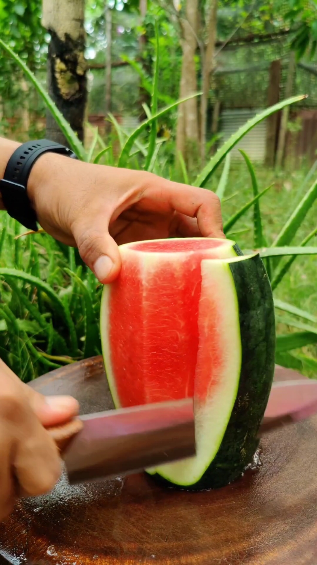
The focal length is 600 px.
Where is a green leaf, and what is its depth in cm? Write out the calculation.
Pixel: (153, 103)
Edges: (148, 169), (157, 21)
Size in pixels = √((157 − 148)² + (169 − 21)²) = 148 px
Real size ≈ 22.6 cm
Distance from the camera = focal length × real size / size in pixels = 600 × 22.6 / 148 = 91.6 cm
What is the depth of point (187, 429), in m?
0.494
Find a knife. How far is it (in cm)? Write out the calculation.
Pixel: (125, 440)
Edges: (60, 453), (193, 425)
Size in pixels = √((193 − 60)² + (453 − 425)²) = 136 px
Real size ≈ 10.9 cm
Distance from the camera = focal length × real size / size in pixels = 600 × 10.9 / 136 = 48.1 cm
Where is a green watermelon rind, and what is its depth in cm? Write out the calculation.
Pixel: (246, 380)
Edges: (212, 487), (251, 255)
Size in pixels = √((251 − 212)² + (487 − 255)²) = 235 px
Real size ≈ 20.3 cm
Distance from the camera = focal length × real size / size in pixels = 600 × 20.3 / 235 = 51.8 cm
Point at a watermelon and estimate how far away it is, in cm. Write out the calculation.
Pixel: (193, 346)
Edges: (168, 239), (225, 483)
Size in pixels = √((225 − 168)² + (483 − 239)²) = 251 px
Real size ≈ 22.0 cm
Distance from the camera = focal length × real size / size in pixels = 600 × 22.0 / 251 = 52.6 cm
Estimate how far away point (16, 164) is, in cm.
73.6
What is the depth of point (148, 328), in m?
0.526
